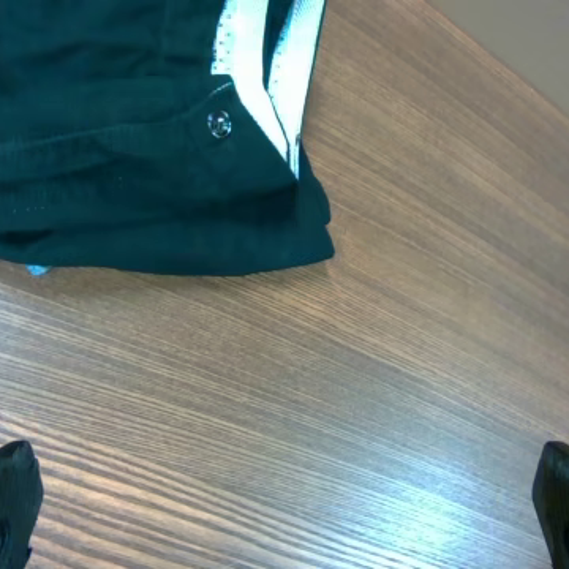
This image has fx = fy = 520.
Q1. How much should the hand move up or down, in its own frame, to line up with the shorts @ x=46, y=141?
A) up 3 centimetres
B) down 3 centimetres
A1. A

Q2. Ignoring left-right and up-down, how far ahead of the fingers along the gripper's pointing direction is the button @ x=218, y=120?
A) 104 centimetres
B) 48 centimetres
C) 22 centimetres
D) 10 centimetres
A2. C

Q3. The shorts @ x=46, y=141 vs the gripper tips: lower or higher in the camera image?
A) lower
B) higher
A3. B

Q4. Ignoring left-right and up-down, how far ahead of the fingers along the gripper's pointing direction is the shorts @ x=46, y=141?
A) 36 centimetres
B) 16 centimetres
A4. B

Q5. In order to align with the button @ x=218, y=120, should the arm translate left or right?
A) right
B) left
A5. B

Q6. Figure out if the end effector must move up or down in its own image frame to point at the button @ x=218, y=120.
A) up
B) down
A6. A

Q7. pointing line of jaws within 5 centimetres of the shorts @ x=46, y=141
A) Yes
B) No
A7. B

